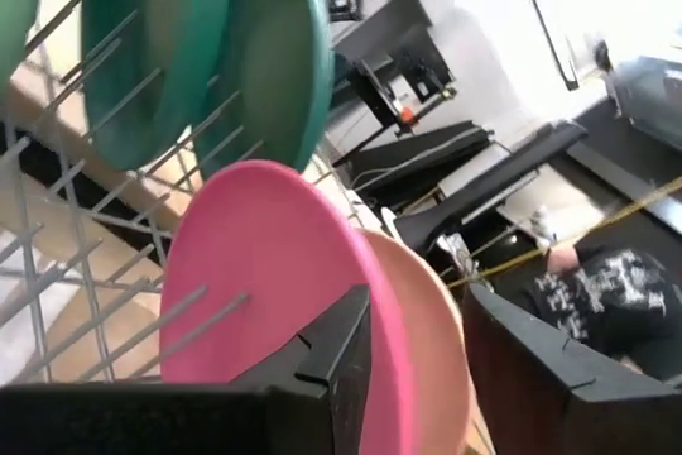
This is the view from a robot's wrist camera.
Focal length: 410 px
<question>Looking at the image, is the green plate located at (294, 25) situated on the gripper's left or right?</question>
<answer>left</answer>
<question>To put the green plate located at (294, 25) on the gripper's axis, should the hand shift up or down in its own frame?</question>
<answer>up</answer>
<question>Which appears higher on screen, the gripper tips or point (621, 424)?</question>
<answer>the gripper tips</answer>
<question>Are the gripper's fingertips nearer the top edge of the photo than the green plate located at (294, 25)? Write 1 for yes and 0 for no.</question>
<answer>0</answer>
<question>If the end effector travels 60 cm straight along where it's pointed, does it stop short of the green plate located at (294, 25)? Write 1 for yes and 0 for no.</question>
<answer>0</answer>
